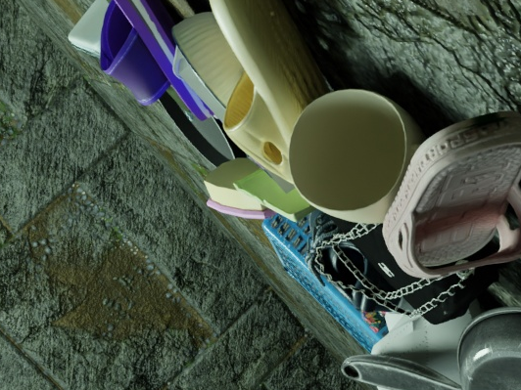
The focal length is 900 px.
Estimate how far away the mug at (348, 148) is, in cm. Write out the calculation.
Opposite edges: (378, 93), (319, 210)
Actual size ≈ 10.1 cm
Size in the image = √((378 − 319)² + (210 − 93)²) = 131 px
Depth = focal length × actual size ÷ size in the image = 900 × 10.1 ÷ 131 = 69.4 cm
